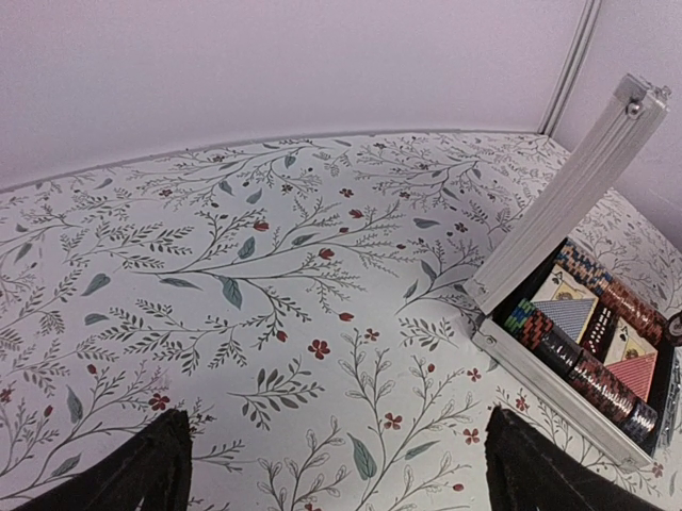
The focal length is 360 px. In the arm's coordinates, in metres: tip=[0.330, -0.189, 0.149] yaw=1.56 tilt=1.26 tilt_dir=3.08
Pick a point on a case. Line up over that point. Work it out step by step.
Case: pixel (565, 196)
Going straight down, the gripper lands at: (304, 498)
Offset right in the picture ≈ 0.137 m
Offset up in the picture ≈ 0.128 m
Picture right, in the arm's axes = (cos(yaw), sin(yaw)) = (cos(1.56), sin(1.56)) = (0.011, 1.000)
Picture up, in the arm's axes = (-sin(yaw), cos(yaw)) = (-1.000, 0.011)
Move = offset right * picture right + offset up * picture up = 0.137 * (0.011, 1.000) + 0.128 * (-1.000, 0.011) = (-0.126, 0.138) m
Goal = tip + move = (0.330, -0.189) + (-0.126, 0.138) = (0.204, -0.051) m
Distance to move = sqrt((-0.126)^2 + 0.138^2) = 0.187 m
Lined up already (within 0.02 m)? 0.187 >= 0.02, so no
